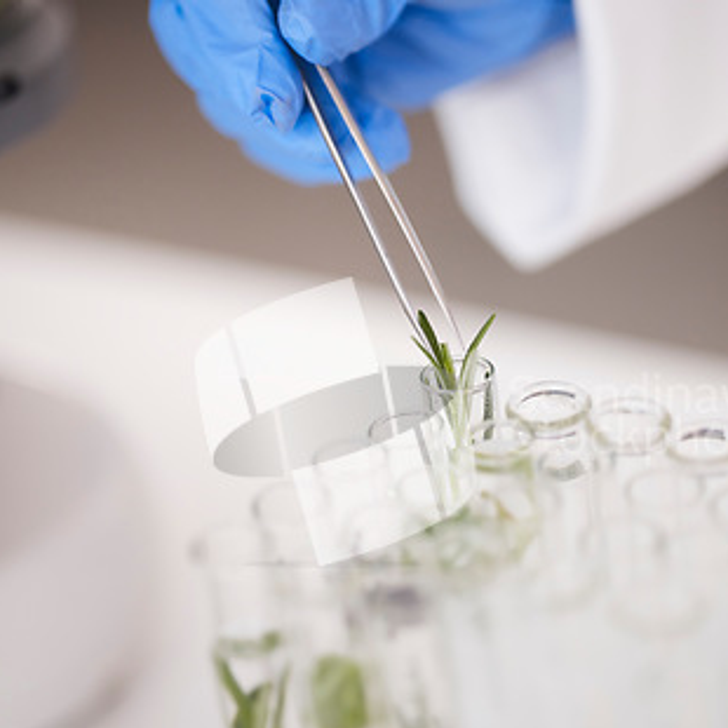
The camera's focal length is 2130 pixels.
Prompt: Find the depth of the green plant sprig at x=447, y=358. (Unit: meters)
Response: Approx. 0.426m.

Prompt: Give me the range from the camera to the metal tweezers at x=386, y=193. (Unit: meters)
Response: Approx. 0.439m.

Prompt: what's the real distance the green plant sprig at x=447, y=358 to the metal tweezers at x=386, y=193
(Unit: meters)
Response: Approx. 0.038m.

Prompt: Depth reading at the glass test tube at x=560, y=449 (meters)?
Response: Approx. 0.458m.

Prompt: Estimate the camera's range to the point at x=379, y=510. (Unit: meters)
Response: Approx. 0.440m.

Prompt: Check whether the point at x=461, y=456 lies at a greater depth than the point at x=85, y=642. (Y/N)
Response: N.

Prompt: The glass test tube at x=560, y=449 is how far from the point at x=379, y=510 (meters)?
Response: Approx. 0.044m.

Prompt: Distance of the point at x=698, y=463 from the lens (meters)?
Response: Approx. 0.465m.

